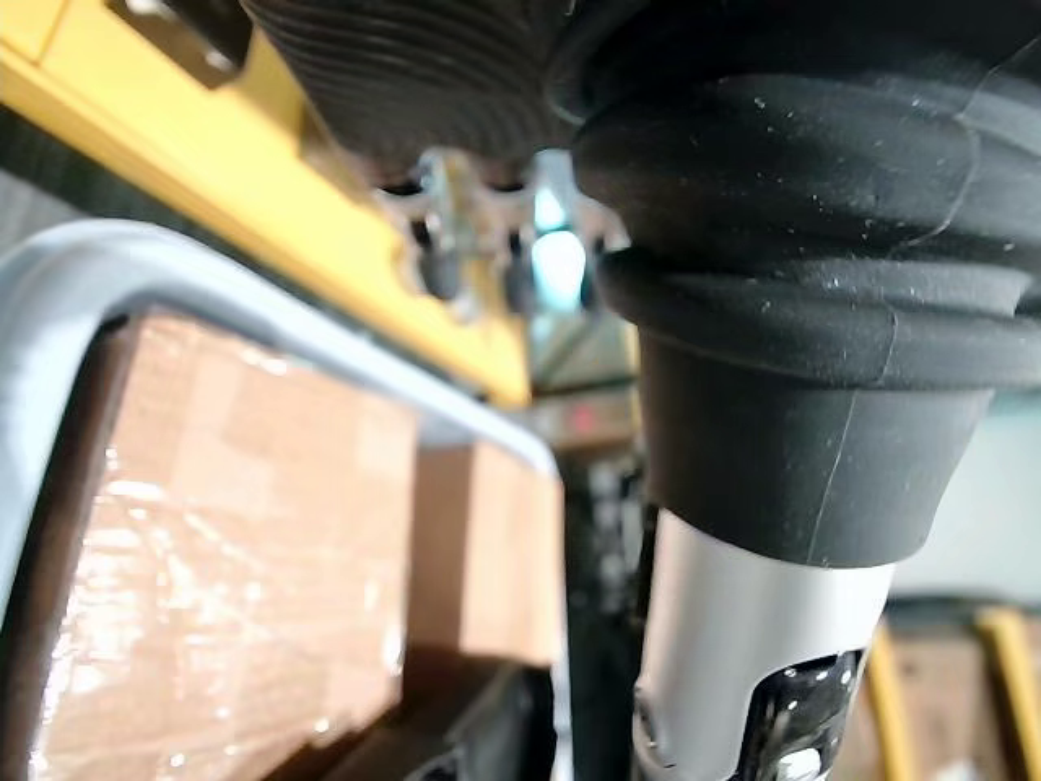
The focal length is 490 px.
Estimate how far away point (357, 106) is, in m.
0.082
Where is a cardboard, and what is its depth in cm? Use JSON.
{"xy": [233, 503], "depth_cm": 14.9}
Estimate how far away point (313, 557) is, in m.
0.176
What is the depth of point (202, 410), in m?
0.143
